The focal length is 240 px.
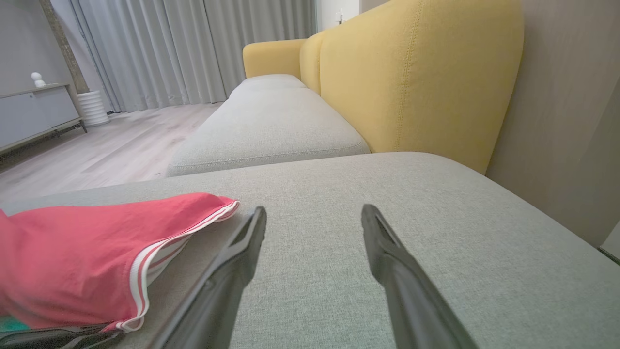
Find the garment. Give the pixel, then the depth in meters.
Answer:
(87,247), 0.199 meters

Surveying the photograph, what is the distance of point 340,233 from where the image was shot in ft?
0.850

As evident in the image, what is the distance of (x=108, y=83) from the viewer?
10.163 feet

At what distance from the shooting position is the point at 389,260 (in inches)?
3.21

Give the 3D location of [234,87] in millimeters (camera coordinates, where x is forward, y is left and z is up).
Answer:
(3360, 1074, 1513)

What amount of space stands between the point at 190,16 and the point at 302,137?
3.383 meters

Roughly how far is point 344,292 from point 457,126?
1.823 ft

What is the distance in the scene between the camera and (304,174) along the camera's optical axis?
392 mm

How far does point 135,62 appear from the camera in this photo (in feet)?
9.935

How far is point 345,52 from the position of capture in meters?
0.904

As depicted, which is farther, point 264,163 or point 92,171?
point 92,171

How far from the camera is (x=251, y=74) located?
99.96 inches

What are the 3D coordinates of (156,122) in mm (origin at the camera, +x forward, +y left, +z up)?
(2529, 1651, 767)

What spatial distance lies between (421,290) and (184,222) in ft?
0.764

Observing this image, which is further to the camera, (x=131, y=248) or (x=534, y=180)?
(x=534, y=180)

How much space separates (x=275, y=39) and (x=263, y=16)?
0.294 meters

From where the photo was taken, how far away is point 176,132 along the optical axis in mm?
2119

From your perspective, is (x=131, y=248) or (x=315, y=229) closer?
(x=131, y=248)
